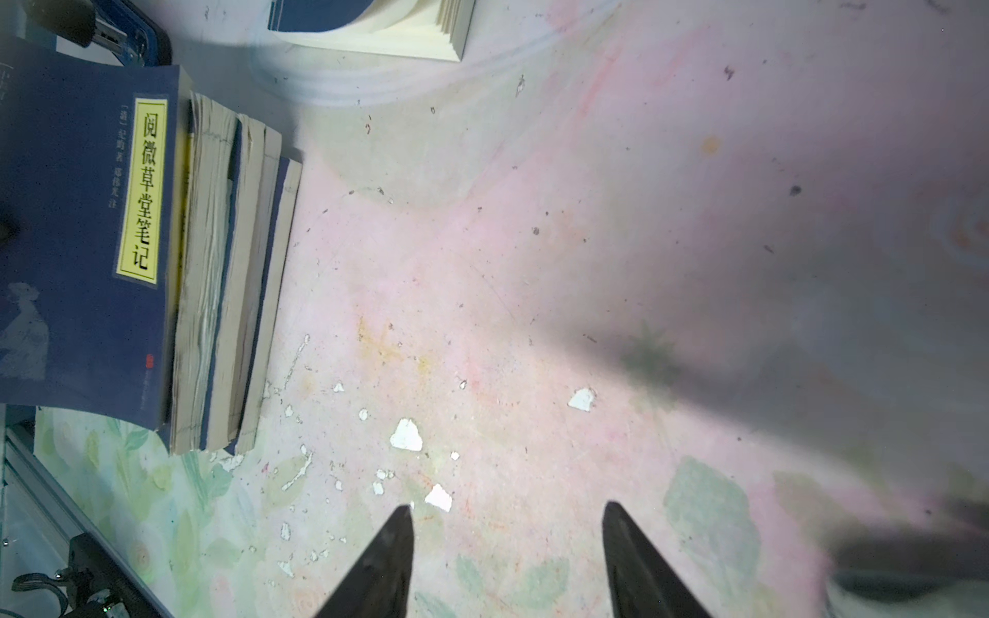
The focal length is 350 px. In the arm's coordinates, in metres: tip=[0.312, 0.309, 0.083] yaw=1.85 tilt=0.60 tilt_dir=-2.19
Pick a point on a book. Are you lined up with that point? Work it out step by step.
Book: at (420, 29)
Going straight down, the gripper lands at: (565, 433)
Error right in the picture ≈ -0.064 m
Error up in the picture ≈ 0.173 m
Picture right, in the arm's axes = (cos(yaw), sin(yaw)) = (cos(1.85), sin(1.85)) = (-0.276, 0.961)
Picture up, in the arm's axes = (-sin(yaw), cos(yaw)) = (-0.961, -0.276)
Move = error right × picture right + error up × picture up = -0.064 × (-0.276, 0.961) + 0.173 × (-0.961, -0.276) = (-0.149, -0.109) m
Target = tip + move = (0.312, 0.309) + (-0.149, -0.109) = (0.163, 0.200) m
Length of the move = √((-0.149)² + (-0.109)²) = 0.185 m
Lined up (within 0.02 m)? 0.185 ≥ 0.02, so no
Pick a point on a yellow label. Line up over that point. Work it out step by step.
Yellow label: at (146, 178)
Going straight down, the gripper lands at: (565, 433)
Error right in the picture ≈ -0.195 m
Error up in the picture ≈ 0.112 m
Picture right, in the arm's axes = (cos(yaw), sin(yaw)) = (cos(1.85), sin(1.85)) = (-0.276, 0.961)
Picture up, in the arm's axes = (-sin(yaw), cos(yaw)) = (-0.961, -0.276)
Move = error right × picture right + error up × picture up = -0.195 × (-0.276, 0.961) + 0.112 × (-0.961, -0.276) = (-0.054, -0.218) m
Target = tip + move = (0.312, 0.309) + (-0.054, -0.218) = (0.258, 0.091) m
Length of the move = √((-0.054)² + (-0.218)²) = 0.225 m
Lined up before the move (within 0.02 m)? 0.225 ≥ 0.02, so no
